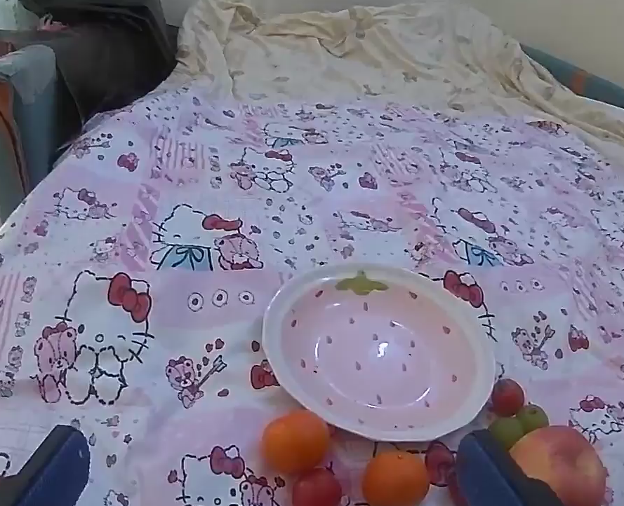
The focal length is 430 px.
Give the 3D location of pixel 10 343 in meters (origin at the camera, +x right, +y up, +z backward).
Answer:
(-0.249, -0.068, -0.289)

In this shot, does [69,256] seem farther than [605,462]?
Yes

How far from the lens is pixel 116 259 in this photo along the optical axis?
36.6 centimetres

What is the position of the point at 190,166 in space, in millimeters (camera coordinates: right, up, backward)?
(-159, 118, -554)

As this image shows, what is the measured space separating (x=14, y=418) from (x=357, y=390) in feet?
0.865

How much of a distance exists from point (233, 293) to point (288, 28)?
4.189ft

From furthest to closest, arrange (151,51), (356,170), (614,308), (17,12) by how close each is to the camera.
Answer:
(151,51) → (17,12) → (356,170) → (614,308)

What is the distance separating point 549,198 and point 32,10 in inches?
49.91

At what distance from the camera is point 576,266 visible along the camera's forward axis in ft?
1.540

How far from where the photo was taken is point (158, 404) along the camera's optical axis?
0.917 ft

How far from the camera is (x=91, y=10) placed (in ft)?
3.002

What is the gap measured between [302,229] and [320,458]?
28.2 cm

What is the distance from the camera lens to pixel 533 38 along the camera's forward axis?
4.349 ft

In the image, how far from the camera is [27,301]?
1.035 ft

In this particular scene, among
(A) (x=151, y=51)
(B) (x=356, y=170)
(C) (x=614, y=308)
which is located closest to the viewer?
(C) (x=614, y=308)

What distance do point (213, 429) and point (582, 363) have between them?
13.89 inches

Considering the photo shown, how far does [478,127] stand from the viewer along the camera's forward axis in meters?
0.903

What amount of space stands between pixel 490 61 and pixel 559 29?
1.034 ft

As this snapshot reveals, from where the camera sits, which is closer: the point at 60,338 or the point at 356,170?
the point at 60,338

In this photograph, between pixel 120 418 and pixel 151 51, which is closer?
pixel 120 418

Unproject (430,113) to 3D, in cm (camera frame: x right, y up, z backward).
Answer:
(28.3, 33.5, -96.5)

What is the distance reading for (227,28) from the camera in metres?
1.283

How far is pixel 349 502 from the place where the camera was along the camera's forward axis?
0.245m
